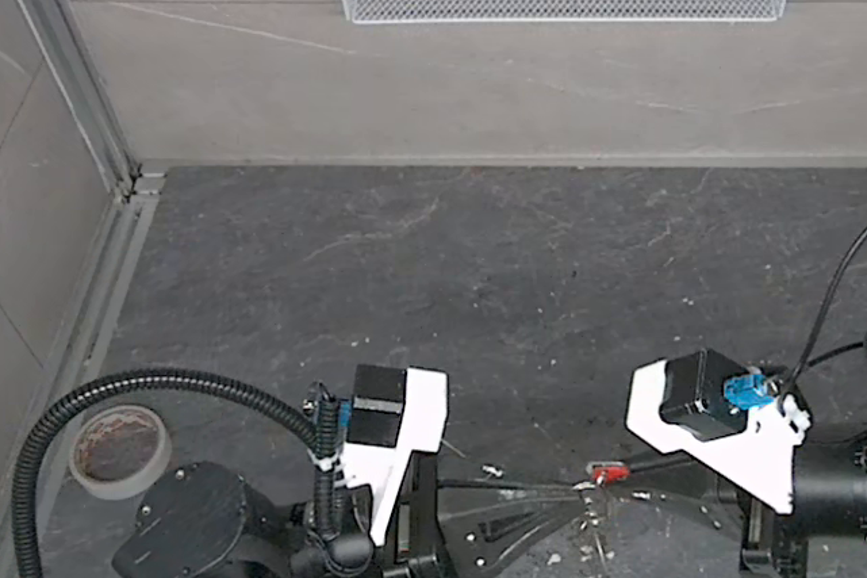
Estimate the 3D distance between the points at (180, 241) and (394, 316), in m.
0.28
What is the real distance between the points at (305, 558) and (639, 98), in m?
0.79
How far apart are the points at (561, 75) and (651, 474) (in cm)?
73.4
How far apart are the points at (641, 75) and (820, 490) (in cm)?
76.7
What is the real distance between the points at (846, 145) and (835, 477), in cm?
84.5
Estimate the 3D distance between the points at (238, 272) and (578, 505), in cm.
71.0
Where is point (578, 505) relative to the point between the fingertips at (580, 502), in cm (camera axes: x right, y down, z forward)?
-0.2, 0.0, -0.4
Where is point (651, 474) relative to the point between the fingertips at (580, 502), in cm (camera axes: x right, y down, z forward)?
3.5, -2.5, -4.0
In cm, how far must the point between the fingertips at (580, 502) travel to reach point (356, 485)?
12.3
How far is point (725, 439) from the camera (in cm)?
42.4
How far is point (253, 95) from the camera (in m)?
1.18
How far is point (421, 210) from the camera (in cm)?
119.3
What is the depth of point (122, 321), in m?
1.08
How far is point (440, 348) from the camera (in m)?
1.06
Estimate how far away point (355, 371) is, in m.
0.48
